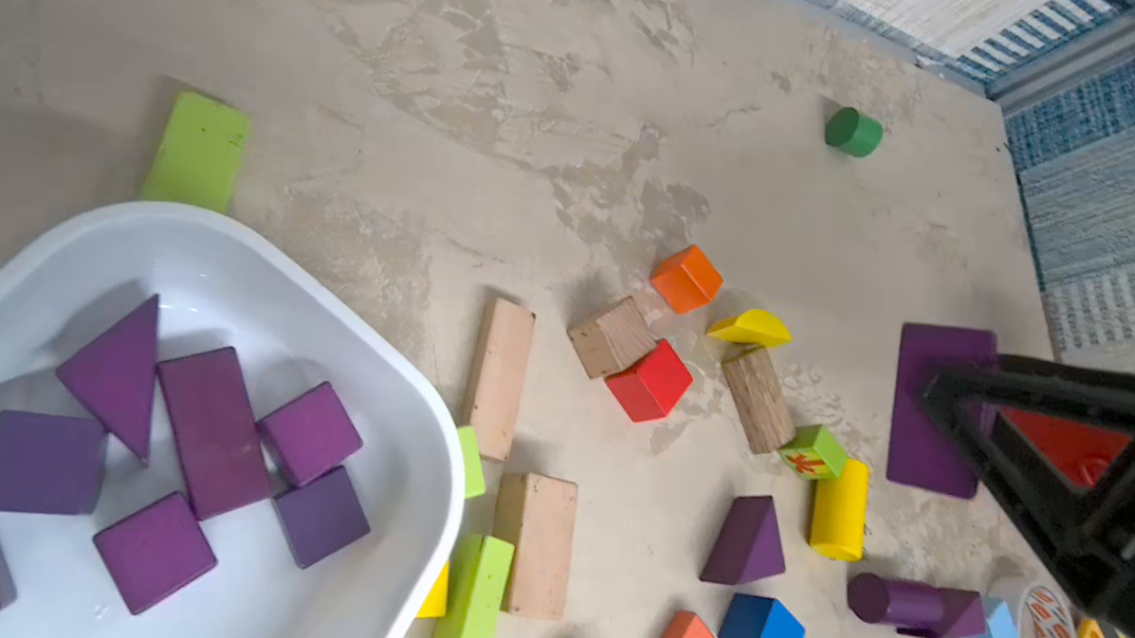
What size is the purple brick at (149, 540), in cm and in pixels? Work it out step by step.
Actual size ~ 2.8 cm
Endpoints: (135, 512), (176, 591)
Size in the image = sqrt((176 - 135)**2 + (591 - 512)**2) = 89 px
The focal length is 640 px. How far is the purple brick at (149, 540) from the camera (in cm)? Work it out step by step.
Depth = focal length * actual size / size in the image = 640 * 2.8 / 89 = 20.1 cm
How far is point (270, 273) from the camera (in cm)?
22.7
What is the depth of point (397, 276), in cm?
30.8
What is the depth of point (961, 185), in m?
0.59
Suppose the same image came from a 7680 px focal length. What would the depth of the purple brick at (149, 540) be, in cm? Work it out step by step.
Depth = focal length * actual size / size in the image = 7680 * 2.8 / 89 = 241.6 cm
